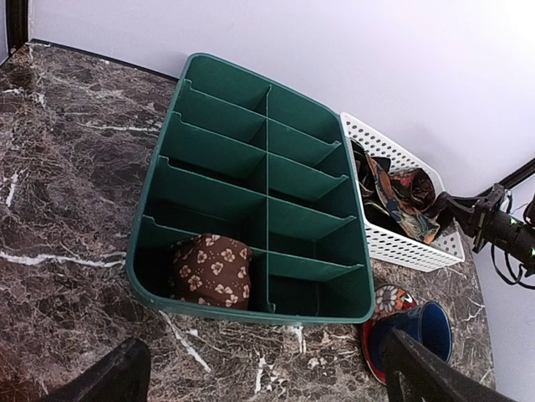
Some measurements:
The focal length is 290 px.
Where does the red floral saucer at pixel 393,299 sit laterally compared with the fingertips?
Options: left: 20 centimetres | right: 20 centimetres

right: 20 centimetres

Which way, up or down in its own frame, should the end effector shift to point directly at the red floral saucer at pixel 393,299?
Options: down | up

down

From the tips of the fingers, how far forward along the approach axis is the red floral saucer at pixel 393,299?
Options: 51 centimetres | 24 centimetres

24 centimetres

